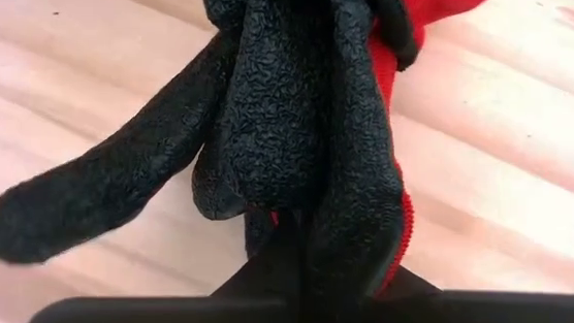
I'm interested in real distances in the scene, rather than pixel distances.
(1) The spot at pixel <472, 69> and the spot at pixel <88, 270>: distance?
Solution: 16.7 cm or so.
(2) Let me know the depth of the spot at pixel <472, 69>.
Solution: Looks like 12.0 cm.
(3) Can you tell how far the spot at pixel <88, 270> is from the camera?
Solution: Close to 13.3 cm.
(4) Guess how far the spot at pixel <323, 141> is from the lens.
Solution: It's about 7.4 cm away.
(5) Q: distance between the spot at pixel <444, 84> and the spot at pixel <323, 141>?
Solution: 7.1 cm or so.
(6) Need depth of the spot at pixel <118, 119> from the camera.
Solution: About 12.9 cm from the camera.
